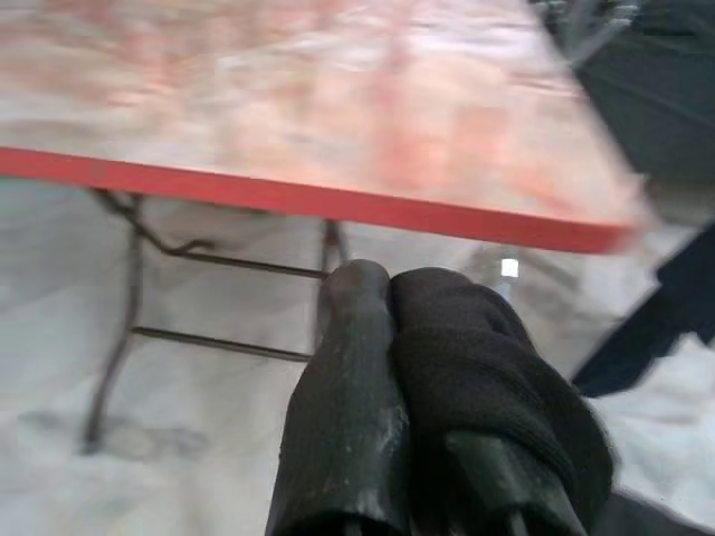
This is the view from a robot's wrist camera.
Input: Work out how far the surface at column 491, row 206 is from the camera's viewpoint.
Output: approx. 0.195 meters
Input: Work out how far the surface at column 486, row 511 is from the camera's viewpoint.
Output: approx. 0.067 meters
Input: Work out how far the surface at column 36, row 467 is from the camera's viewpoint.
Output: approx. 0.847 meters
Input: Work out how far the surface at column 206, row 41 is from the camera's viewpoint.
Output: approx. 0.358 meters
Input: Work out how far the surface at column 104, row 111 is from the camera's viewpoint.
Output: approx. 0.257 meters
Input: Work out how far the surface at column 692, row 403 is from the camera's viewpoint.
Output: approx. 0.951 meters
